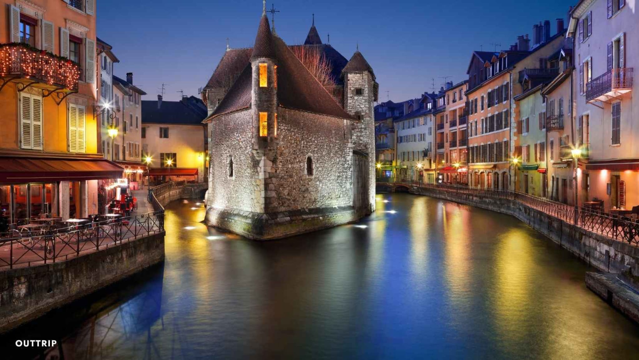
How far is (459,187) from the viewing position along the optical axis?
45562mm

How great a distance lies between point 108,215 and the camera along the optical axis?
637 inches

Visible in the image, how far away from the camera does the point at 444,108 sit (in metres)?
57.0

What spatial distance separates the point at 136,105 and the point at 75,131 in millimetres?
31606

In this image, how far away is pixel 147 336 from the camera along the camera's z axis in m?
10.8

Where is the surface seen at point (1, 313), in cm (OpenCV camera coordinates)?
(-649, 272, 977)

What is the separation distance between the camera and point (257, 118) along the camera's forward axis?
73.7ft

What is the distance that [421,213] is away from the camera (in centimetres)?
3538

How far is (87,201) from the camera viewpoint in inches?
680

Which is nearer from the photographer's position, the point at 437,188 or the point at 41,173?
the point at 41,173

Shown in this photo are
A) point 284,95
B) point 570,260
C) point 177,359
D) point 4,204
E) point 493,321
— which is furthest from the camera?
point 284,95

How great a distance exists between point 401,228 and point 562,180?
31.9 ft

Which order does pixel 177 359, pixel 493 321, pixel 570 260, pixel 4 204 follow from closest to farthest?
1. pixel 177 359
2. pixel 493 321
3. pixel 4 204
4. pixel 570 260

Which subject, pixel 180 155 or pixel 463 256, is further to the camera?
pixel 180 155

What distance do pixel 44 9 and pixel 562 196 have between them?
26660 millimetres

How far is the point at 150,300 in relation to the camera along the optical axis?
13.2m

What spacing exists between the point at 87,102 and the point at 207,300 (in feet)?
27.9

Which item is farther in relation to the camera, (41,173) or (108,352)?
(41,173)

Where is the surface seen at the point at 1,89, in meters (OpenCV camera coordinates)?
(-8.98, -2.57, 13.49)

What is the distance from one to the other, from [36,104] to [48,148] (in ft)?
4.55

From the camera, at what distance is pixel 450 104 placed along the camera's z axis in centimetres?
5534

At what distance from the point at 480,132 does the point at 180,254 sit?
33.8 metres

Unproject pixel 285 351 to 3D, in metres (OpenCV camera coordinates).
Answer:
(-0.72, 3.61, 10.05)
